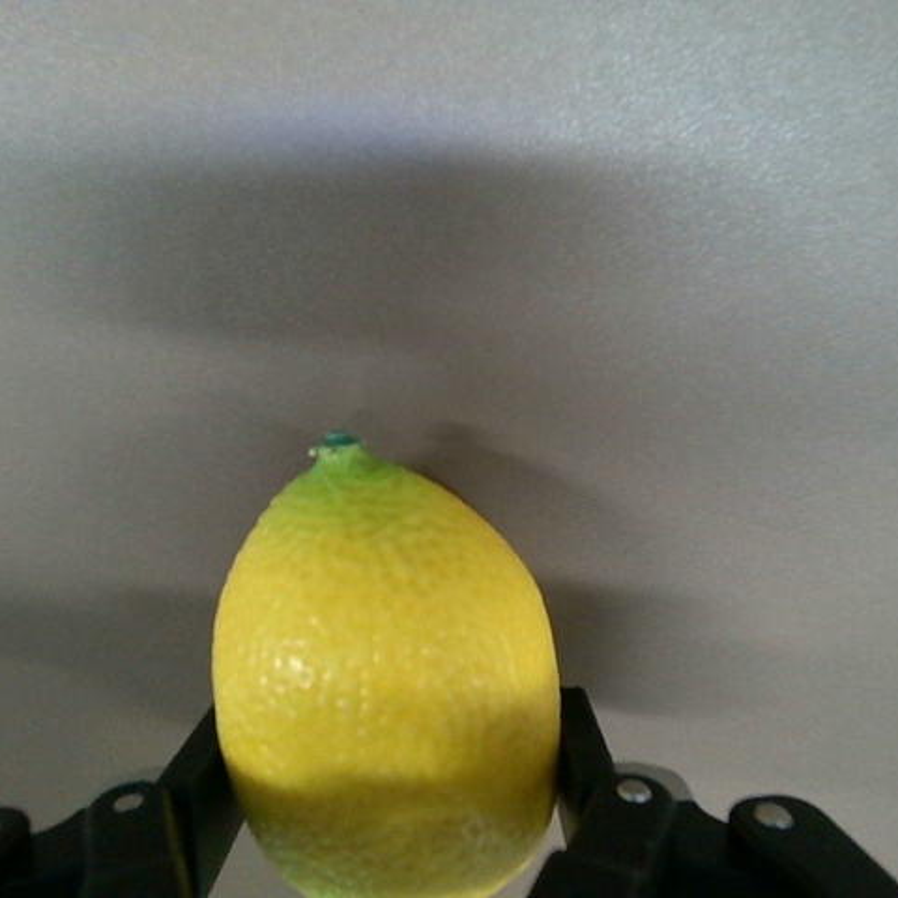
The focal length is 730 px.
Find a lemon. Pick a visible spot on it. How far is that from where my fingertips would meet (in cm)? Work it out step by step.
Where the fingertips would meet: at (404, 715), depth ~ 16.4 cm
Lemon: at (386, 678), depth ~ 10.5 cm
Forward = object depth - fingertip depth = 10.5 - 16.4 = -5.9 cm
Right of the fingertips ~ 0.1 cm
Down from the fingertips ~ -2.7 cm
Straight-line distance = sqrt(forward**2 + right**2 + down**2) = sqrt((-5.9)**2 + 0.1**2 + (-2.7)**2) = 6.5 cm
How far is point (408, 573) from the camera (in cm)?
11.1
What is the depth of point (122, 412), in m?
0.152
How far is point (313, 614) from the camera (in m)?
0.108
